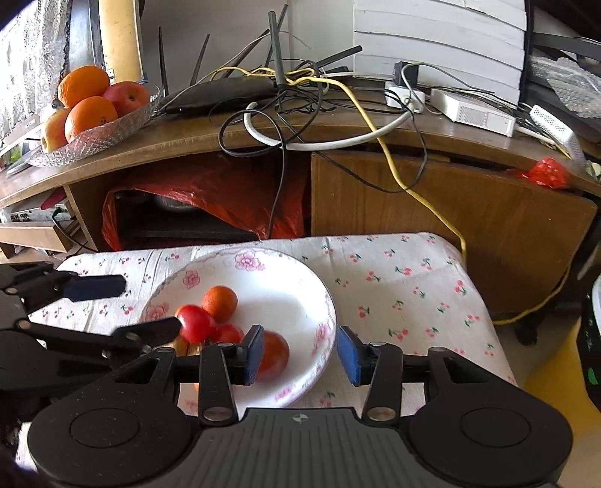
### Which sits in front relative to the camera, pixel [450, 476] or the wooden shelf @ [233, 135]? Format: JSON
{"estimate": "pixel [450, 476]"}

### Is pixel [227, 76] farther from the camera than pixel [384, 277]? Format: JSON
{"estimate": true}

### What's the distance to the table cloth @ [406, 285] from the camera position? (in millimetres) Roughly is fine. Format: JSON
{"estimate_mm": 277}

